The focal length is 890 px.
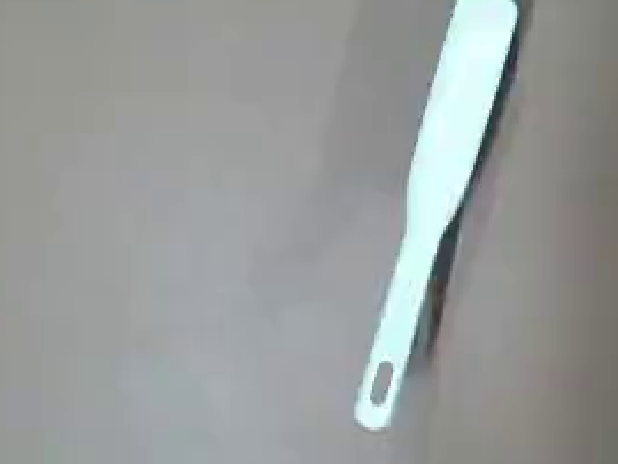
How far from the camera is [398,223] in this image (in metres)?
0.606

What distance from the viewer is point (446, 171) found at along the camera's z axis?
22.03 inches

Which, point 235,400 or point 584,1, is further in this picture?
point 235,400

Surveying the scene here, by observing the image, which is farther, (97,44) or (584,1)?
(97,44)

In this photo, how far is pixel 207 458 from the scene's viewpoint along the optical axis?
2.109 feet

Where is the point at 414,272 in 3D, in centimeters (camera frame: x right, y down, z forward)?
(6.7, 2.6, 56.1)

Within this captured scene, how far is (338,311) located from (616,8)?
0.274m

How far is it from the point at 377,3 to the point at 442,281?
189mm

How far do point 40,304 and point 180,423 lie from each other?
0.423ft

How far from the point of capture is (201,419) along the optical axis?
64.0 cm

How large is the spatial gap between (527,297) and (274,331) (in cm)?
17.7

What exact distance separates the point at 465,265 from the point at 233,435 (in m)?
0.205

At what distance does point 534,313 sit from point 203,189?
0.793ft

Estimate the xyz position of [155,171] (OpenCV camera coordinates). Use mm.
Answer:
(-103, -40, 628)

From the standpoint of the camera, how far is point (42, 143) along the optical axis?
2.091ft

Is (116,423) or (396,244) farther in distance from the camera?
(116,423)

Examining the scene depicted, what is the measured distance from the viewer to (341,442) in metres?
0.627

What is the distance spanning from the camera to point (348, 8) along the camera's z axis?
1.960 feet

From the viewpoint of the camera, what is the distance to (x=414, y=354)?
0.614 metres

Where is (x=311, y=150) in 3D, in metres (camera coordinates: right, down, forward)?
(0.003, -0.054, 0.610)

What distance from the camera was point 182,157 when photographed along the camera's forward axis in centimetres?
62.4
